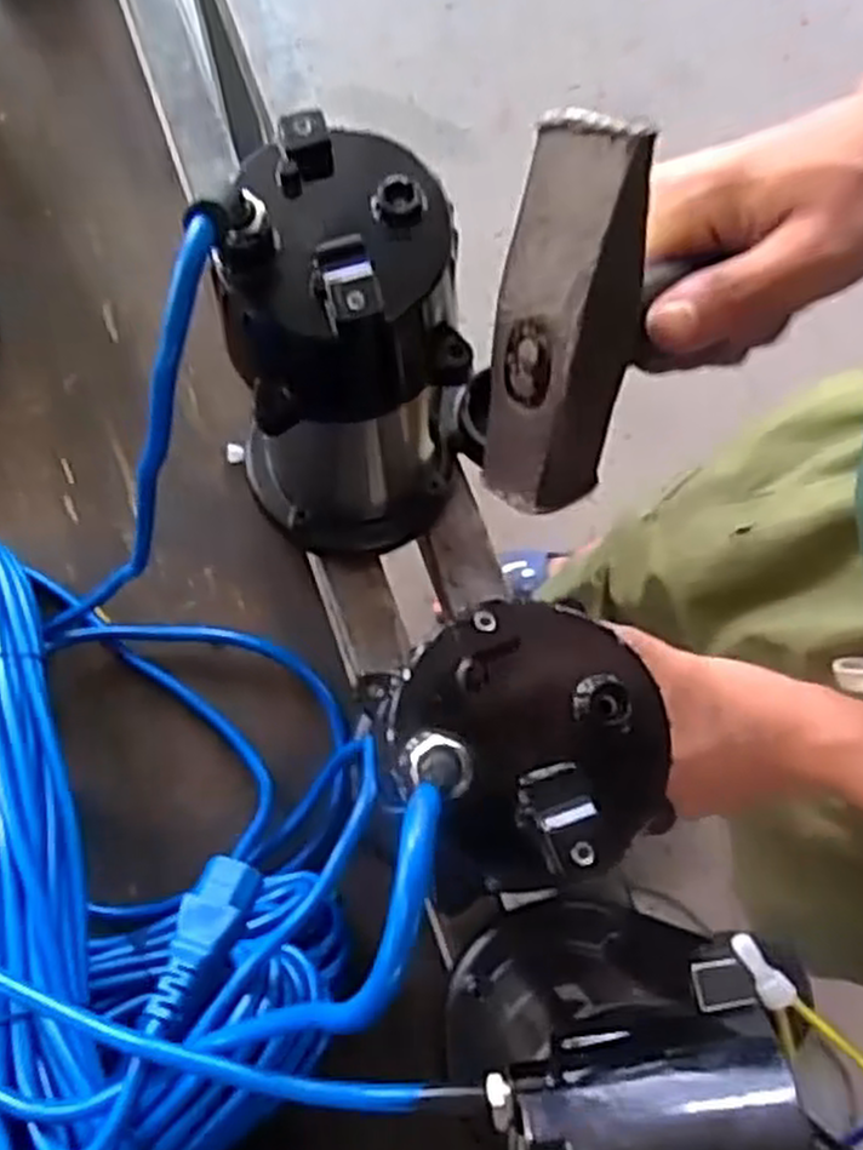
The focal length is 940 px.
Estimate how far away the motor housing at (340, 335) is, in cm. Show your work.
Edges: (314, 110), (371, 557)
Physical span ~ 19.9 cm
Span in pixels = sqrt((371 - 314)**2 + (557 - 110)**2) = 451 px
Depth = focal length * physical span / span in pixels = 940 * 19.9 / 451 = 41.5 cm
